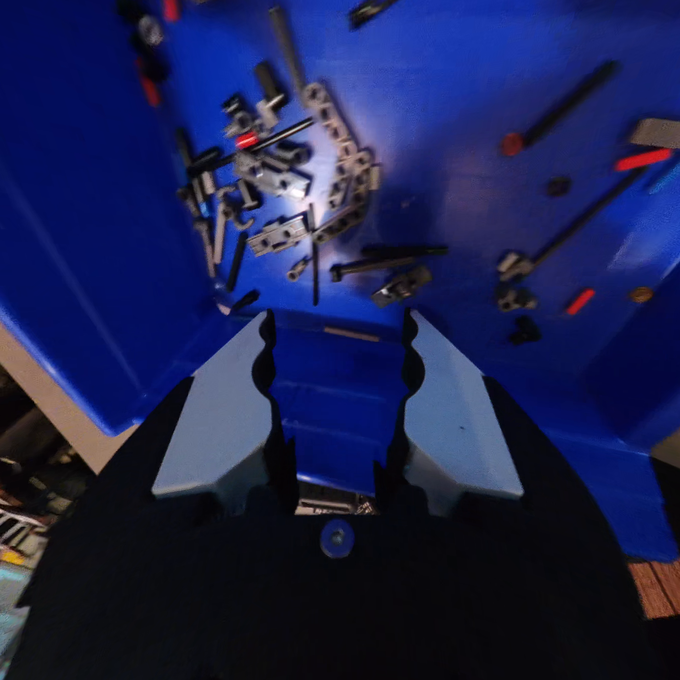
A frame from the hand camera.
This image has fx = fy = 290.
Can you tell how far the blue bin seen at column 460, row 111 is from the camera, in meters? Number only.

0.119

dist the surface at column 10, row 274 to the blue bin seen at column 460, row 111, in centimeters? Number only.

18.3

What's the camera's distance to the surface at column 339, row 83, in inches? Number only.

4.8

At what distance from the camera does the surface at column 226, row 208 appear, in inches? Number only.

6.2

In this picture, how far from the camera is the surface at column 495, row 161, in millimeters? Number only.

127

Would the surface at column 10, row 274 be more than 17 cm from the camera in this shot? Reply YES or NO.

NO.

